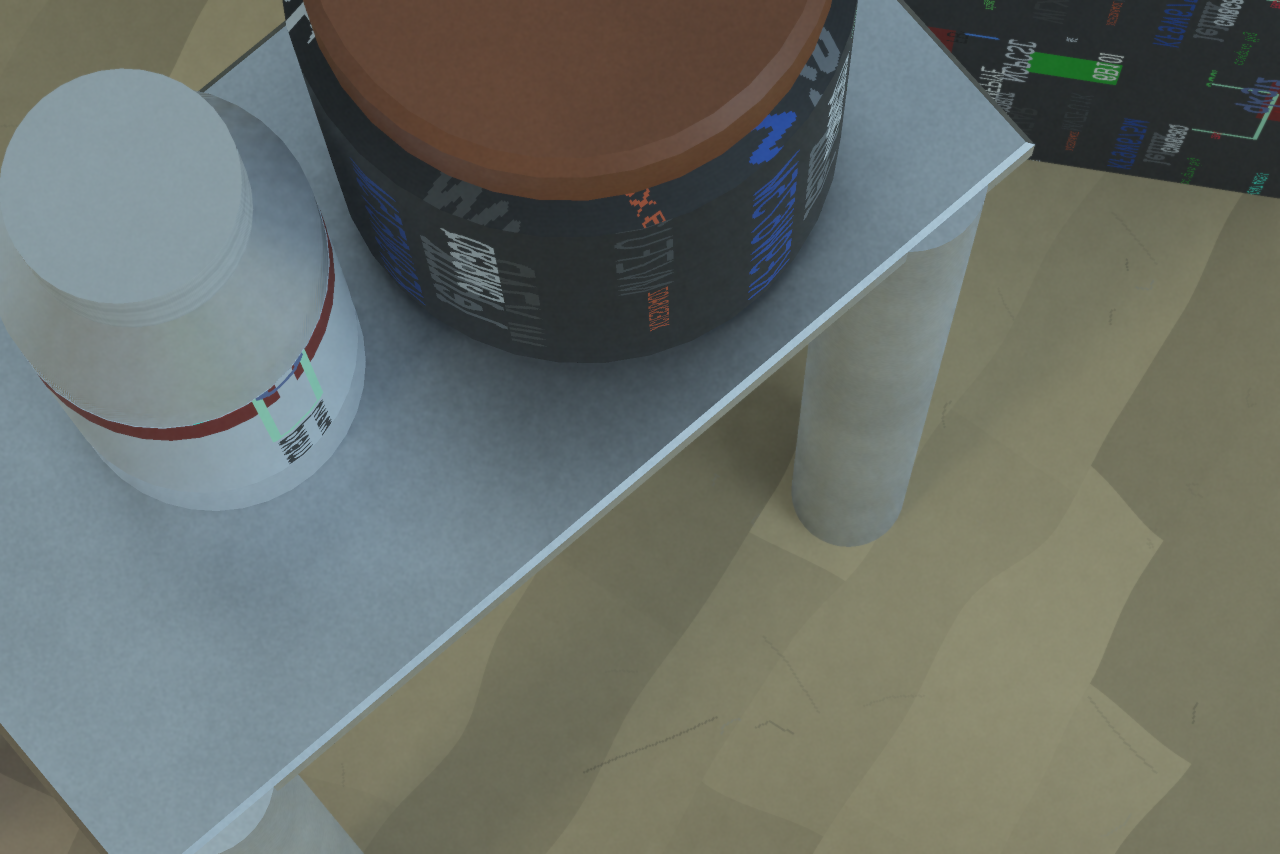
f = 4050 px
<question>Find the distance between the bottle at pixel (177, 289) and pixel (1171, 715).
(a) 75.8 cm
(b) 20.4 cm
(c) 146.4 cm
(d) 39.3 cm</question>
<answer>(d) 39.3 cm</answer>
<question>I'd like the distance from the camera to the bottle at pixel (177, 289).
(a) 49.7 cm
(b) 109.0 cm</question>
<answer>(a) 49.7 cm</answer>
<question>What's the range from the camera to pixel (326, 563)?
(a) 167.4 cm
(b) 59.3 cm
(c) 35.3 cm
(d) 99.7 cm</question>
<answer>(b) 59.3 cm</answer>
<question>Less than 100 cm between the lens and pixel (1171, 715)?
(a) Yes
(b) No</question>
<answer>(a) Yes</answer>
<question>Work out how far pixel (428, 607) is from the camera's viewpoint.
(a) 108.5 cm
(b) 59.2 cm</question>
<answer>(b) 59.2 cm</answer>
<question>Can you tell how far pixel (570, 471) is from the camera?
(a) 59.6 cm
(b) 14.4 cm
(c) 29.3 cm</question>
<answer>(a) 59.6 cm</answer>
<question>What's the z-distance of pixel (416, 688) from the camera?
(a) 49.7 cm
(b) 84.7 cm</question>
<answer>(b) 84.7 cm</answer>
<question>Work out how far pixel (937, 521) is from the camera's viewpoint.
(a) 59.9 cm
(b) 121.5 cm
(c) 85.3 cm</question>
<answer>(c) 85.3 cm</answer>
